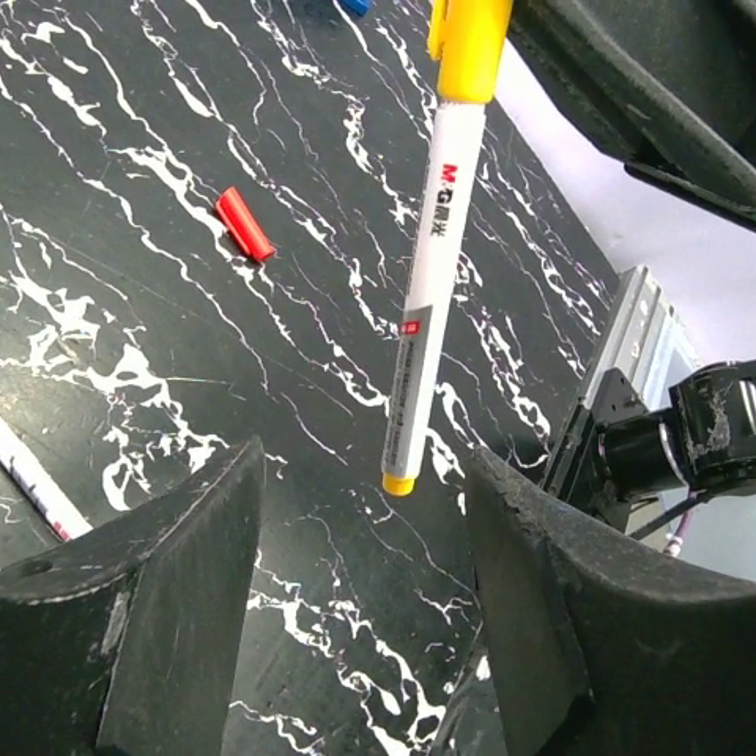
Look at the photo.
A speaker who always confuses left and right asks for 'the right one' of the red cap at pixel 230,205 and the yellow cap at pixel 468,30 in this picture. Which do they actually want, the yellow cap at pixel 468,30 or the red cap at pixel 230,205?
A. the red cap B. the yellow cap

A

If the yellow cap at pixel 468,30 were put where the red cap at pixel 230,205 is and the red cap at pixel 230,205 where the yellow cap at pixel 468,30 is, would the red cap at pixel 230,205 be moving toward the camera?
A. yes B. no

A

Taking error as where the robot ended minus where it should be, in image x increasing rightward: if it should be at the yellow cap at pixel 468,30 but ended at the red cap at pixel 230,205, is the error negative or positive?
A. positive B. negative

B

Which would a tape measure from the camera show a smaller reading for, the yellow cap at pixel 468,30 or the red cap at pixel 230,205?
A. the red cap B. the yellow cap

B

